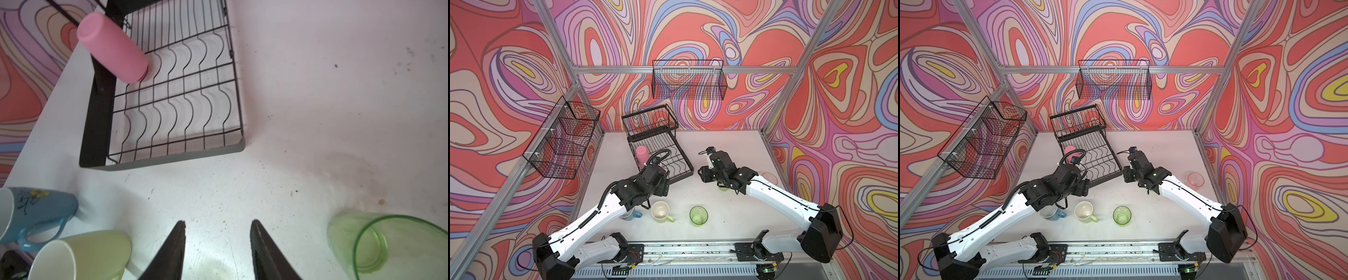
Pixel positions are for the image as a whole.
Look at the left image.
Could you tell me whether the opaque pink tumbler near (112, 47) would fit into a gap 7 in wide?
yes
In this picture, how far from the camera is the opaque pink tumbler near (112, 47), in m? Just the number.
0.282
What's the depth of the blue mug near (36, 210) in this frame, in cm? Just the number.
26.8
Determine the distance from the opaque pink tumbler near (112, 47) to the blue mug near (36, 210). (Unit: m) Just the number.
0.297
